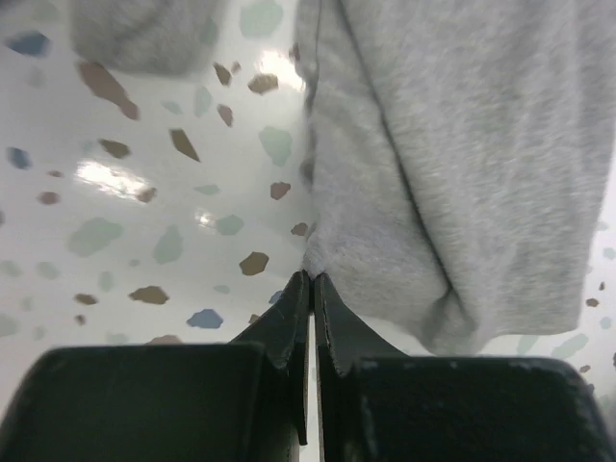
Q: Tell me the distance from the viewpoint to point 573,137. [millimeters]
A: 205 mm
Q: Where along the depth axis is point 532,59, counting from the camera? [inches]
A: 7.4 in
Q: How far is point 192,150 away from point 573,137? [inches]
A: 8.0 in
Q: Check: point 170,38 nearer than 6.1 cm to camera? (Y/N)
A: N
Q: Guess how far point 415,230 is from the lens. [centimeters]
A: 20.0 cm
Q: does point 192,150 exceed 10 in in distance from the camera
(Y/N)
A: N
